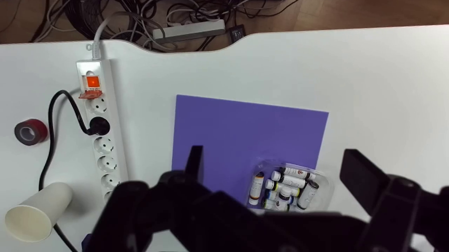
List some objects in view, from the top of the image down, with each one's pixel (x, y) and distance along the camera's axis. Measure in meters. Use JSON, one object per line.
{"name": "white power strip", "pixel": [194, 30], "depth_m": 1.235}
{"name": "white power strip", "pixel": [95, 77], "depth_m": 0.485}
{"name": "black power plug", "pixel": [99, 125], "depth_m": 0.507}
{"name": "red tape roll", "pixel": [32, 132], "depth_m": 0.521}
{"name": "purple sheet", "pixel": [234, 136], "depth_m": 0.569}
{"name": "small paint bottle", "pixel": [294, 172], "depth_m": 0.566}
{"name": "small paint bottle", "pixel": [292, 181], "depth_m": 0.570}
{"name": "small paint bottle", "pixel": [276, 187], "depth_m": 0.575}
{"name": "small paint bottle", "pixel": [255, 191], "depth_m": 0.583}
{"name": "small paint bottle", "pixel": [308, 194], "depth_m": 0.558}
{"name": "small paint bottle", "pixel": [283, 198], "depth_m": 0.569}
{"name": "clear plastic container", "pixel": [321, 201], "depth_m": 0.635}
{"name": "white paper cup", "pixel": [33, 220], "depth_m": 0.507}

